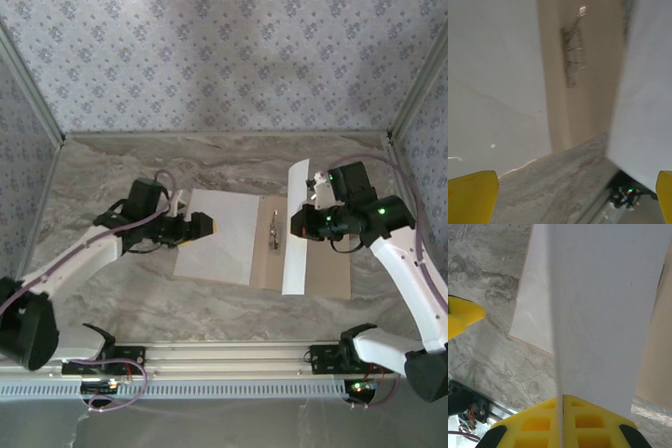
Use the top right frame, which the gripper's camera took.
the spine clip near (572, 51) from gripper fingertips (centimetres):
28
